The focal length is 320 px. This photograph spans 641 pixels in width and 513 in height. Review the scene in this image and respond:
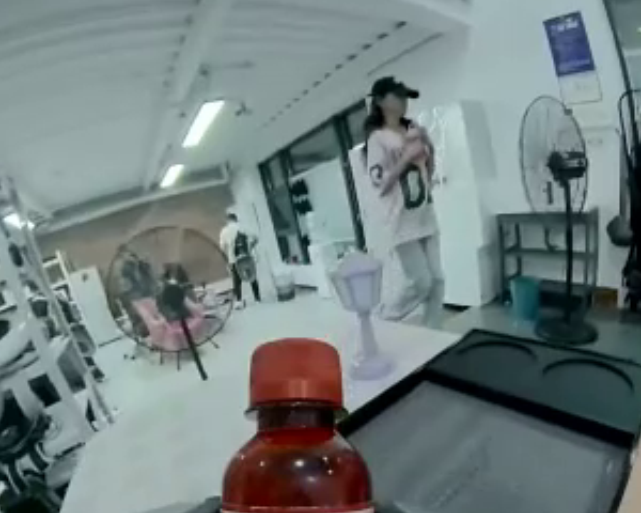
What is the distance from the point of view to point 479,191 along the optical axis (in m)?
2.706

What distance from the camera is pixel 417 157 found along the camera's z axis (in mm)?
1752

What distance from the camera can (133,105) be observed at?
3203mm

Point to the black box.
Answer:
(492, 454)

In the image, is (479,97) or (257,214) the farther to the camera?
(257,214)

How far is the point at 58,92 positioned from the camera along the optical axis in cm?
233.3

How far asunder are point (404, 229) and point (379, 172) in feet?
1.132

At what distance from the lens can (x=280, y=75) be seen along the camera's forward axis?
3784mm

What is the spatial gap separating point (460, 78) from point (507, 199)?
4.009ft

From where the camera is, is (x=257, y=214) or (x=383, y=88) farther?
(x=257, y=214)

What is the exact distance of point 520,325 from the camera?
2.249 metres

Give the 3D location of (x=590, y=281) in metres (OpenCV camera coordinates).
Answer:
(2.293, 0.080, 2.359)

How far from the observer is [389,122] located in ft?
5.994

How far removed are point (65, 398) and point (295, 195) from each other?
17.790 ft

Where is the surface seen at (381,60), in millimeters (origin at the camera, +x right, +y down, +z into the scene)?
(683, -2217, 3568)

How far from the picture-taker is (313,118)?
487.1cm

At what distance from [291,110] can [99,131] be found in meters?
2.812
